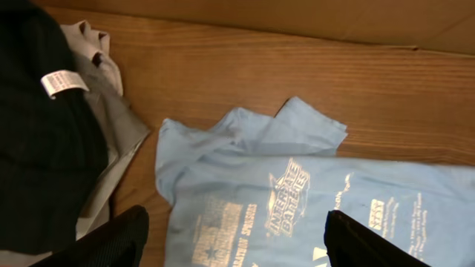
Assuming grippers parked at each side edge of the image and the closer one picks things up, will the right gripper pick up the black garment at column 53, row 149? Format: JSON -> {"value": "no"}
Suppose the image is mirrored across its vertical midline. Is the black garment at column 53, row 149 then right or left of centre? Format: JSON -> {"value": "right"}
